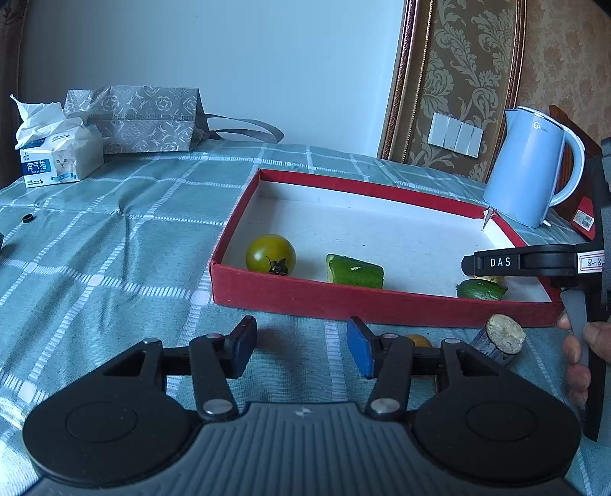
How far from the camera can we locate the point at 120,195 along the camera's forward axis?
0.292 metres

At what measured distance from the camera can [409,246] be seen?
10.87 inches

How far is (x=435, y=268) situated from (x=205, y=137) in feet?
1.644

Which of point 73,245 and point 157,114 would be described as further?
point 157,114

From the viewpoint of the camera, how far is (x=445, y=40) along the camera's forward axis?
507 millimetres

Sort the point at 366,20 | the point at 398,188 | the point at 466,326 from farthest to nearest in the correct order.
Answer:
1. the point at 366,20
2. the point at 398,188
3. the point at 466,326

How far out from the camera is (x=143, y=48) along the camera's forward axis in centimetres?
53.7

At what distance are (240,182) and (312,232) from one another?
0.152 meters

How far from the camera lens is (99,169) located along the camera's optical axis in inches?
14.39

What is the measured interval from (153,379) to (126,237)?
0.672ft

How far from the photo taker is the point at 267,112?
0.652 m

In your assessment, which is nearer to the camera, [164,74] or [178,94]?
[178,94]

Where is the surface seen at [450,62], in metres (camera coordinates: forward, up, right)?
(0.540, 0.495, 0.381)

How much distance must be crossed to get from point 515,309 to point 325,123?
625mm

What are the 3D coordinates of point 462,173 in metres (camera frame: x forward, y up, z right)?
(0.713, 0.232, 0.463)

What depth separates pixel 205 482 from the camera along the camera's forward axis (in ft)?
0.120

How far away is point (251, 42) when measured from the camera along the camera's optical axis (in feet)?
1.829
